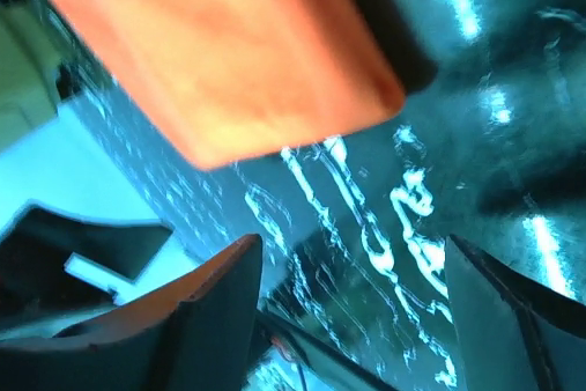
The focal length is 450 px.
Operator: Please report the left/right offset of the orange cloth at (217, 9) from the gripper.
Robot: 0.044 meters to the left
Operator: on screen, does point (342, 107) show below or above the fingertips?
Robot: Above
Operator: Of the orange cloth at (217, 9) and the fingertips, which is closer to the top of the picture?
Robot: The orange cloth at (217, 9)
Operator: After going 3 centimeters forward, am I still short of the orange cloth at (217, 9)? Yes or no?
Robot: Yes
